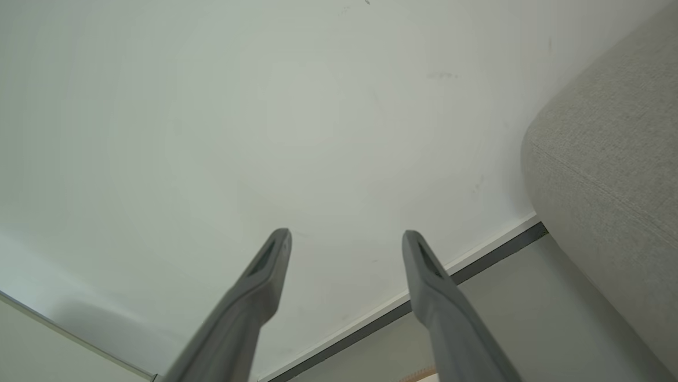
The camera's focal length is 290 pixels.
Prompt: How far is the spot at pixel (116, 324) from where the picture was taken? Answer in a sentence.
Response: The range from the camera to the spot at pixel (116, 324) is 87.0 cm.

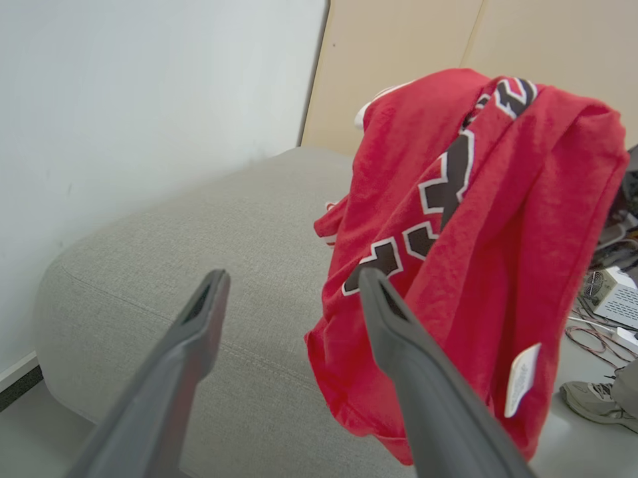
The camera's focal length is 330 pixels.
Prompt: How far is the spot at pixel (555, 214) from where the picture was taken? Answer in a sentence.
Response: The range from the camera to the spot at pixel (555, 214) is 17.1 cm.

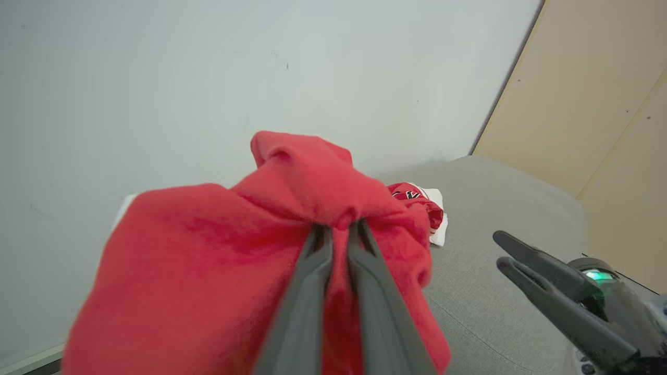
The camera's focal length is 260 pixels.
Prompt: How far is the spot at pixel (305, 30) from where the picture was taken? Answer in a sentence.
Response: The range from the camera to the spot at pixel (305, 30) is 49.5 cm.

